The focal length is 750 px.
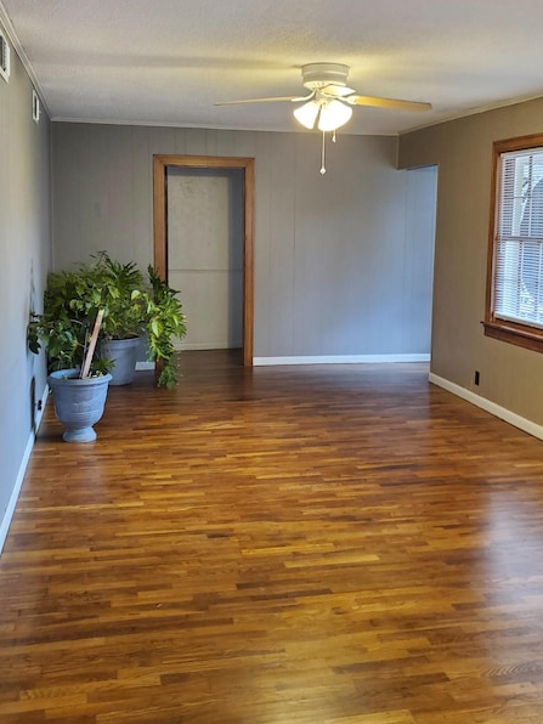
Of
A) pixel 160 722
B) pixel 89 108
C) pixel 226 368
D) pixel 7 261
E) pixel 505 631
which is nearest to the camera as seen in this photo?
pixel 160 722

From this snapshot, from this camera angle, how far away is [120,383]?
6726 millimetres

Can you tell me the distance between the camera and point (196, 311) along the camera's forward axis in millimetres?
8452

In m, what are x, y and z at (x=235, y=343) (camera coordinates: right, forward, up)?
(-0.42, 8.67, 0.22)

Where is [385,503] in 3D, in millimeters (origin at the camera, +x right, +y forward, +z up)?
(599, 3979, -739)

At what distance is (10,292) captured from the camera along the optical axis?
381cm

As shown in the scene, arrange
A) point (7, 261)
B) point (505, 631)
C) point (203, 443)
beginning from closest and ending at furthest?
point (505, 631) < point (7, 261) < point (203, 443)

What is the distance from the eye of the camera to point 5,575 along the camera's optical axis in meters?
3.14

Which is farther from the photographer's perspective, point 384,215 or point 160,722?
point 384,215

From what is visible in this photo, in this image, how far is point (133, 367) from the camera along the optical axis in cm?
691

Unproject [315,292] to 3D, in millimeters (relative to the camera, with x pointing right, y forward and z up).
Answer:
(443, 7575, 710)

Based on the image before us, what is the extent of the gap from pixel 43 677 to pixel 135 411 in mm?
3427

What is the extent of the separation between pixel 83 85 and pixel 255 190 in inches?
97.9

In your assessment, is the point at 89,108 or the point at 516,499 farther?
the point at 89,108

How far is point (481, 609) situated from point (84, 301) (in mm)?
3417

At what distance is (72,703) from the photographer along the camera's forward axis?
234cm

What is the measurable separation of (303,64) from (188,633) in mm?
3042

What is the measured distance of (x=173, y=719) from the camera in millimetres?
2269

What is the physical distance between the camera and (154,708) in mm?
2319

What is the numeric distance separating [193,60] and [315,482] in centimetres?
246

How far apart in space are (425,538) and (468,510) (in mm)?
457

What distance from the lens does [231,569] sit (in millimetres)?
3234
